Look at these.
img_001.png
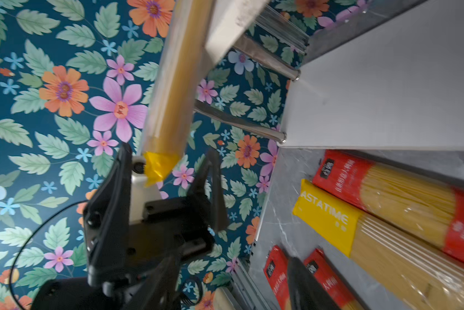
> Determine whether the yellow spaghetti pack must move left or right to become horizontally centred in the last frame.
Left.
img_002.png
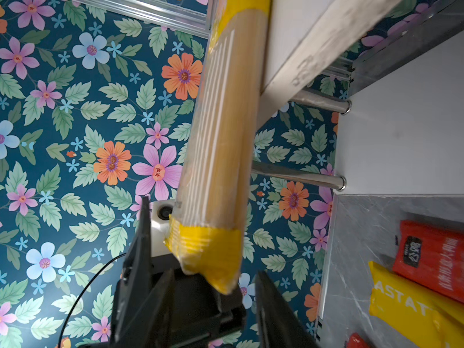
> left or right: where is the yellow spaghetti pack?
Right.
